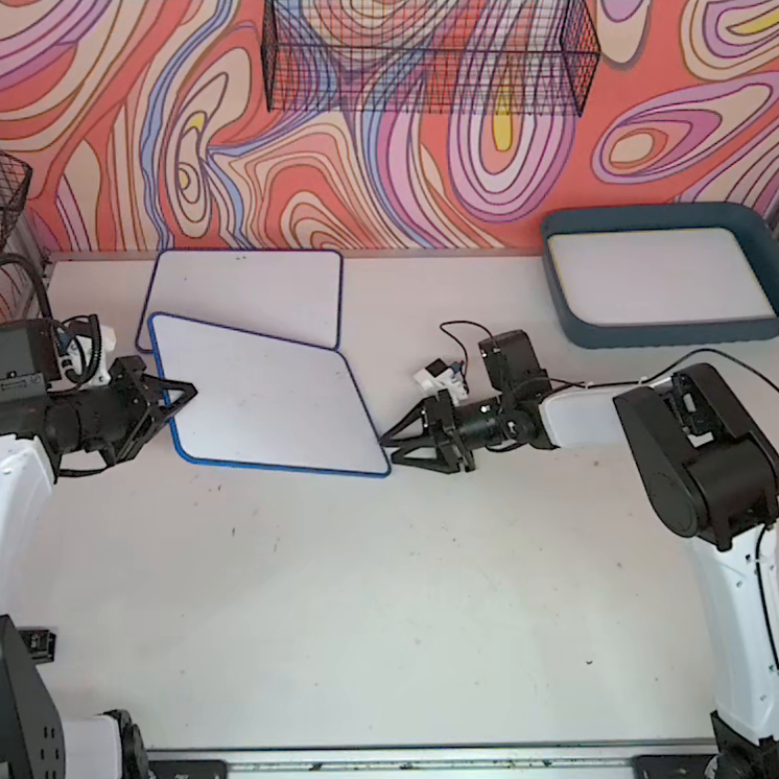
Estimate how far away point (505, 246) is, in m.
1.259
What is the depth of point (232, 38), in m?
0.984
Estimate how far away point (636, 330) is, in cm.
110.0
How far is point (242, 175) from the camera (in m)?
1.153
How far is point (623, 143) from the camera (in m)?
1.125
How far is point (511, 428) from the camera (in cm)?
87.3
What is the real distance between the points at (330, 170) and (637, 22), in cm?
46.4
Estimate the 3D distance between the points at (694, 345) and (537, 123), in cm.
39.2
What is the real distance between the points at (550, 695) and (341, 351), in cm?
51.1
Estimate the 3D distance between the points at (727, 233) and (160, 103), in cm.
89.1
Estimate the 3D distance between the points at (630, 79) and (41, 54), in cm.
78.1
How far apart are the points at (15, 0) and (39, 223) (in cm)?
36.8
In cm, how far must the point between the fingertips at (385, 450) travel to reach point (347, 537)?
11.8
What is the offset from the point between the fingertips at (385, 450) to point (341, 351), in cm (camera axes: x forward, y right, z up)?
12.1, -6.0, 12.3
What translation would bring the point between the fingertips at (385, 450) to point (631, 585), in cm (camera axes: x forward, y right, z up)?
-7.8, 28.6, -14.5
